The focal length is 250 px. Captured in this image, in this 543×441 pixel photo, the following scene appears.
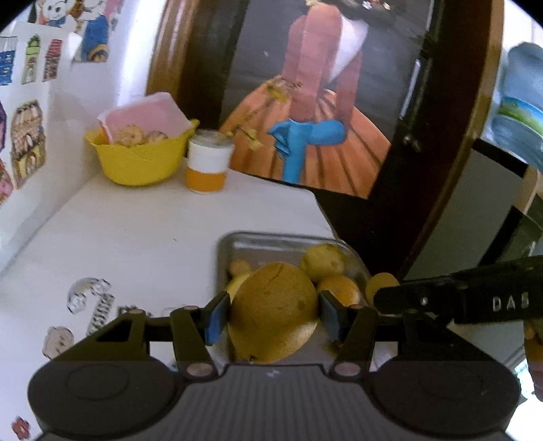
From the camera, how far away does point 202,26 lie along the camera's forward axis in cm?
48.3

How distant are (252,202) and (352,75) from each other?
1.889ft

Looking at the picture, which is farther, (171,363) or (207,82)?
(207,82)

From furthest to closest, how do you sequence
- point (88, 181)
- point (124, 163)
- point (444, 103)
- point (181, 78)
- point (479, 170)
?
point (444, 103), point (479, 170), point (181, 78), point (88, 181), point (124, 163)

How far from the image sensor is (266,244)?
1.192ft

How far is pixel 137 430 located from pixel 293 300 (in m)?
0.110

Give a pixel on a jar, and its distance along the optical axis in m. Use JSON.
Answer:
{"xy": [207, 163], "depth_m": 0.419}

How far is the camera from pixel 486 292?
0.272 feet

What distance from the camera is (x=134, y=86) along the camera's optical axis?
0.434m

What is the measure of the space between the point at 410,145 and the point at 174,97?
2.650 feet

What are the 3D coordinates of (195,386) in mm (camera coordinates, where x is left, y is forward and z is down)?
(19, 51, 36)

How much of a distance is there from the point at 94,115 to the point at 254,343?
19.80 inches

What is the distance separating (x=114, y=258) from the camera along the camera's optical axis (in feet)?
0.874

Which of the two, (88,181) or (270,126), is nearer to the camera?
(88,181)

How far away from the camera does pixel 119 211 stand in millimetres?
346

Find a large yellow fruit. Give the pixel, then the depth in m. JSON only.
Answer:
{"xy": [274, 310], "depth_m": 0.131}

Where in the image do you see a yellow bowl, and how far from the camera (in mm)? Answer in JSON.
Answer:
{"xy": [139, 163], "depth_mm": 364}

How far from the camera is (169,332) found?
9.1 centimetres

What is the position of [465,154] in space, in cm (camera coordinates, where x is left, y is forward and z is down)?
(-61.4, 60.2, -25.9)

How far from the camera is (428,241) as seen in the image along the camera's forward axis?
75.6cm
